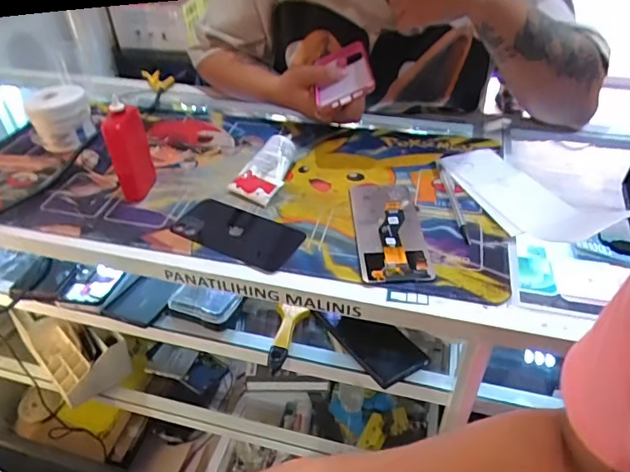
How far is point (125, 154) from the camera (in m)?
0.521
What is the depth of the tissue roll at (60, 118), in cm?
63.3
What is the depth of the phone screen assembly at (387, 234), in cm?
51.8
